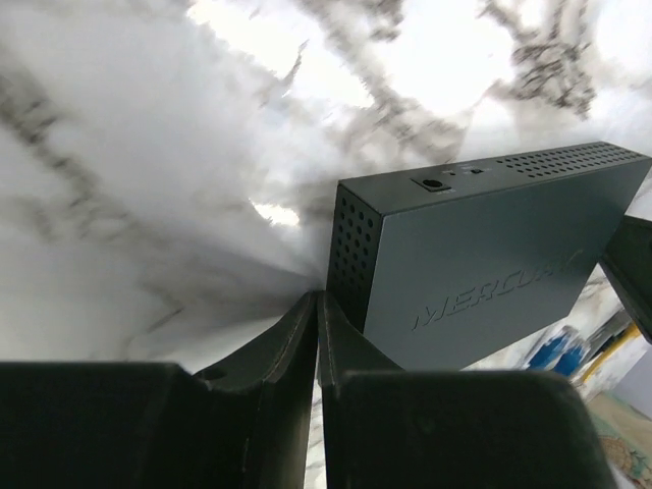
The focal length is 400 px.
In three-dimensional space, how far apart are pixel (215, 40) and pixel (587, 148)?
17.5 cm.
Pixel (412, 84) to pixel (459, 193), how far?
3.7 cm.
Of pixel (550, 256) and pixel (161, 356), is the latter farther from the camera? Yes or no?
No.
